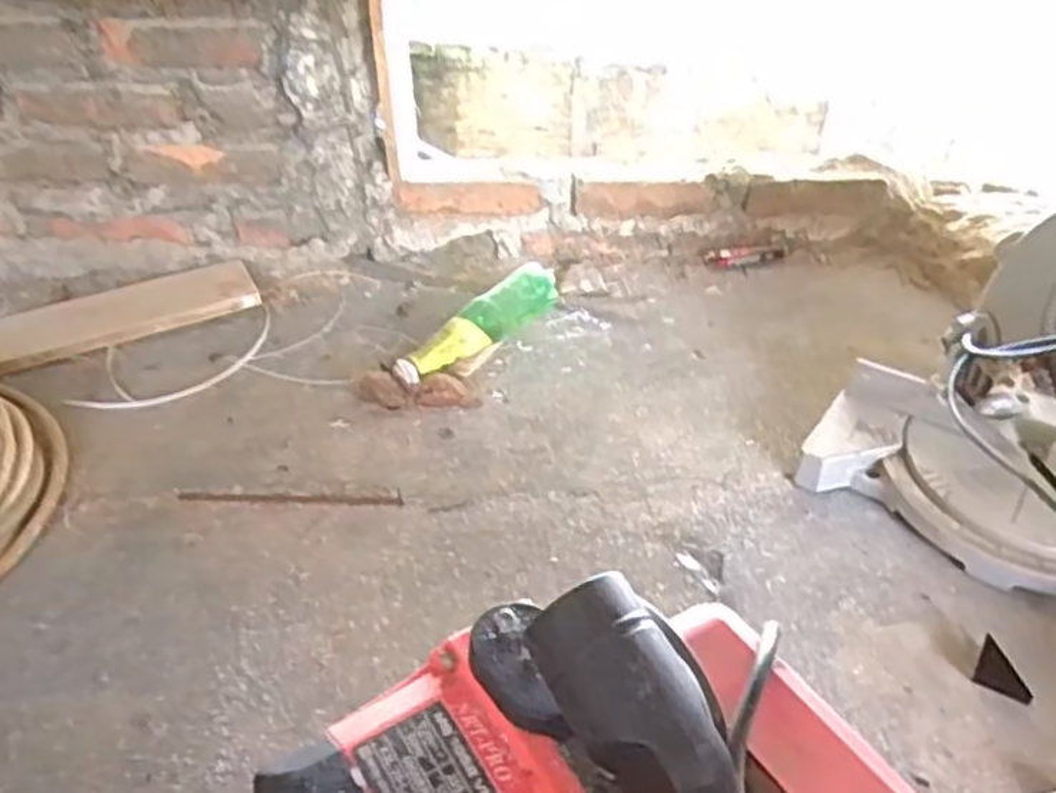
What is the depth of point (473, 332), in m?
1.00
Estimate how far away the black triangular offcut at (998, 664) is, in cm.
69.5
